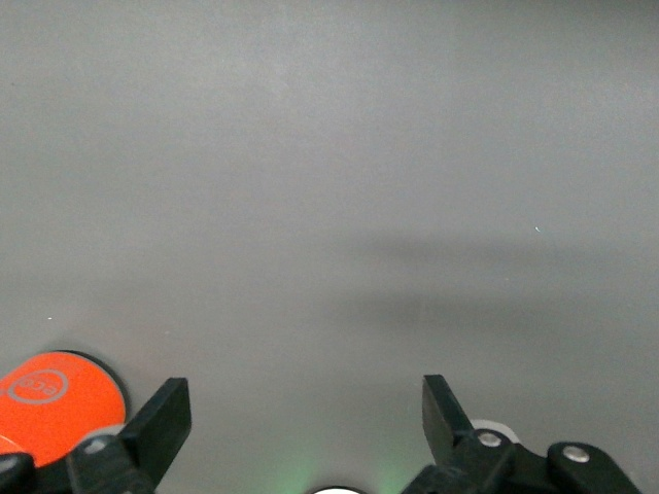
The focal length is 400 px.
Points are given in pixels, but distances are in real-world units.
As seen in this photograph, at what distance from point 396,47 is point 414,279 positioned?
0.30 m

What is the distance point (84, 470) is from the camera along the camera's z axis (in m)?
0.10

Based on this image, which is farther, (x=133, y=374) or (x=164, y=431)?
(x=133, y=374)

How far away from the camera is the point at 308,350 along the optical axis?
59.8cm

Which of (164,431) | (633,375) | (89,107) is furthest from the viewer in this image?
(633,375)

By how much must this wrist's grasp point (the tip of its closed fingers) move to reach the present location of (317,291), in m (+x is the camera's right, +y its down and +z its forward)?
(-0.011, -0.005, 0.407)

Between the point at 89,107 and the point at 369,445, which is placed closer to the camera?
the point at 89,107

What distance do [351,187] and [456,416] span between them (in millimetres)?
431

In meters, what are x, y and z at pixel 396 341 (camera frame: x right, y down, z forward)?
(0.094, 0.132, 0.585)

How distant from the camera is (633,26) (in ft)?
1.50

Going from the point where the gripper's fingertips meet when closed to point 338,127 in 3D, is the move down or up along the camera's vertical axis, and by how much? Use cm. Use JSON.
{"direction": "up", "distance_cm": 22.1}

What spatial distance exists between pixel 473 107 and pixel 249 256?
35.3cm

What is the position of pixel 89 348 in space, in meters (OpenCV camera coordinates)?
(-0.383, 0.152, 0.621)

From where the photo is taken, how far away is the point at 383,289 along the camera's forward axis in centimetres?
56.4

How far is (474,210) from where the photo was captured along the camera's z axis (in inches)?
20.73

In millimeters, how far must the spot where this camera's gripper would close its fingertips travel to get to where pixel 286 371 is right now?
466

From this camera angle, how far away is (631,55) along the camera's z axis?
466mm

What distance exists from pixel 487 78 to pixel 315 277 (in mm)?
336

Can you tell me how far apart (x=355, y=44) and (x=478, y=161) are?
21.0 centimetres

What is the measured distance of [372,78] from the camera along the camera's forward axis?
490 millimetres

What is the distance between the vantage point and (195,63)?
498 mm

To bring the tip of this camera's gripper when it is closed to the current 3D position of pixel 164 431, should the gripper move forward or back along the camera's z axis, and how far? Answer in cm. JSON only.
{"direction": "back", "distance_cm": 3.4}

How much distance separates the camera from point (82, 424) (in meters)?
0.54

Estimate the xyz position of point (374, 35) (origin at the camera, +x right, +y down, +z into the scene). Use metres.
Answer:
(0.050, -0.260, 0.477)

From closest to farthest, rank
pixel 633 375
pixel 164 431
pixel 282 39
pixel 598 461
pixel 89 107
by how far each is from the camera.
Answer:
pixel 598 461
pixel 164 431
pixel 282 39
pixel 89 107
pixel 633 375

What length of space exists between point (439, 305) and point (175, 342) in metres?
0.40
